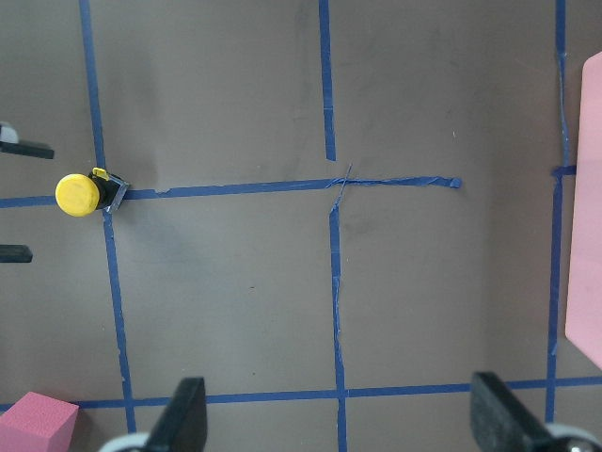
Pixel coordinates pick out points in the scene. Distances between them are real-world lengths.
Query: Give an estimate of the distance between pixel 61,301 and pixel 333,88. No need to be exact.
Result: 15in
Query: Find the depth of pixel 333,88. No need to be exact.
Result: 17in
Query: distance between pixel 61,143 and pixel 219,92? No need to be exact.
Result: 7in
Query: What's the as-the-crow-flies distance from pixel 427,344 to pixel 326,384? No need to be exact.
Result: 5in
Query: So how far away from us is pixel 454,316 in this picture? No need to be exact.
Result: 19in
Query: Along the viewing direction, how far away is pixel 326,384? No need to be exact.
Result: 19in
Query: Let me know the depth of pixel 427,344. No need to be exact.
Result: 19in
